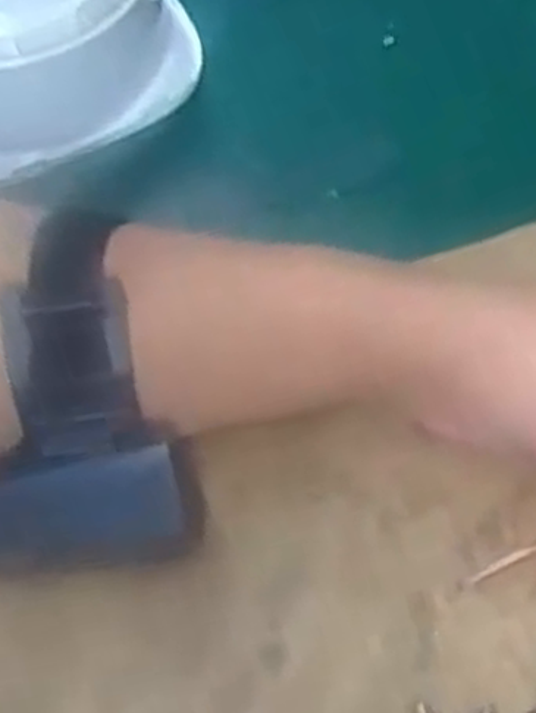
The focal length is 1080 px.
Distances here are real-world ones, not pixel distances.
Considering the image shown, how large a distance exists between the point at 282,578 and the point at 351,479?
0.044 m

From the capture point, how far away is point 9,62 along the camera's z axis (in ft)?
1.383

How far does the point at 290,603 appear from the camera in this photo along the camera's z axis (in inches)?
13.63

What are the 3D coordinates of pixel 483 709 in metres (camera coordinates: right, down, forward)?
(0.067, 0.111, 0.325)

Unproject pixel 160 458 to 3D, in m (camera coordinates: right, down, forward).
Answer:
(-0.032, 0.032, 0.332)

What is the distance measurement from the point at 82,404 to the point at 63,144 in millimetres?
161

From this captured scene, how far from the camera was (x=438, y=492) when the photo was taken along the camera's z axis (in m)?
0.365

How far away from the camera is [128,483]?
337 millimetres

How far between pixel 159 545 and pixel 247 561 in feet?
0.103

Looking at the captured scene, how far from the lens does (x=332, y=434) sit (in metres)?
0.381

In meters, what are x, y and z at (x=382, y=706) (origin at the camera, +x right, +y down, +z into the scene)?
(0.036, 0.110, 0.330)

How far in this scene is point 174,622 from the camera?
339mm

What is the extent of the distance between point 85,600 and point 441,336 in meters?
0.138

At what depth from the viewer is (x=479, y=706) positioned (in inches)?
12.86

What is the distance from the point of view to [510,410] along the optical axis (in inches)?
12.67

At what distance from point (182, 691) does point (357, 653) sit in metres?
0.056

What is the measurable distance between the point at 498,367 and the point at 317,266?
6.2 centimetres

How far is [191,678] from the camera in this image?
33.3 centimetres
